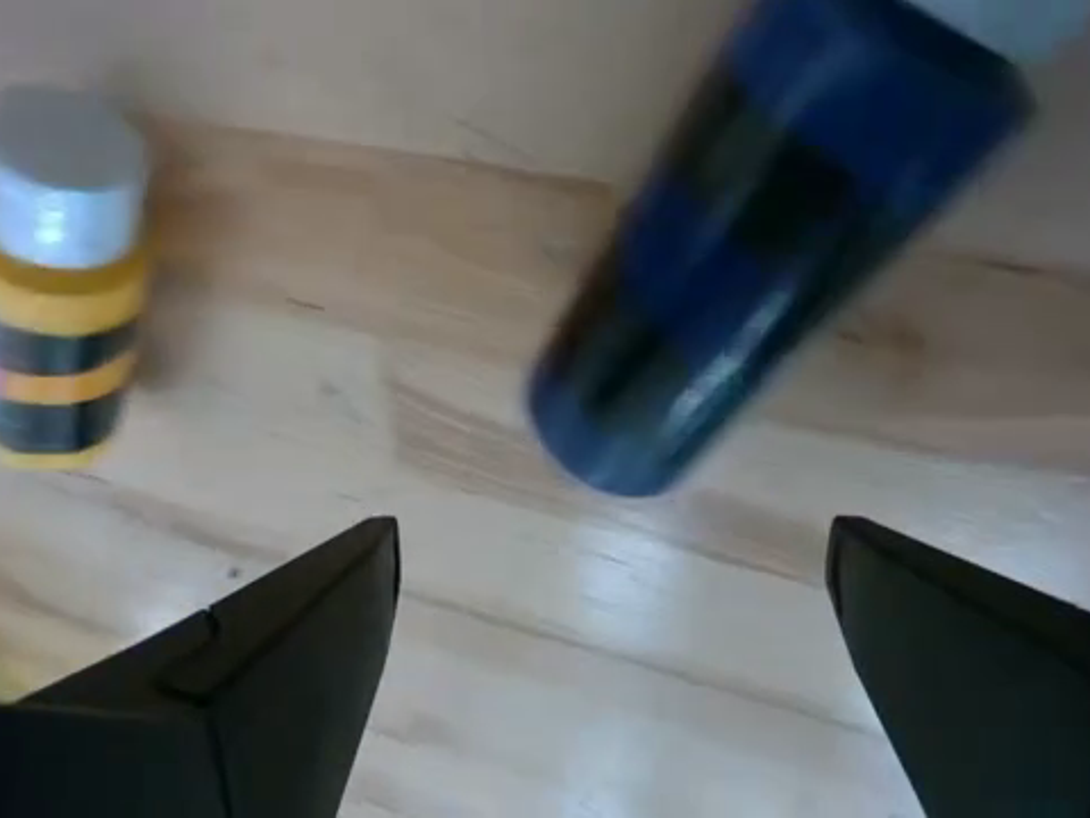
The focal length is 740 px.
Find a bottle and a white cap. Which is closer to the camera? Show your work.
Bottle: pixel (864, 98), depth ≈ 8.0 cm
White cap: pixel (60, 157), depth ≈ 13.2 cm
Compare the depths: 8.0 < 13.2
Answer: bottle
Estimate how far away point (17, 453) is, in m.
0.178
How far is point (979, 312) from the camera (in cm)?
11.5
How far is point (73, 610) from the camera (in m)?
0.329
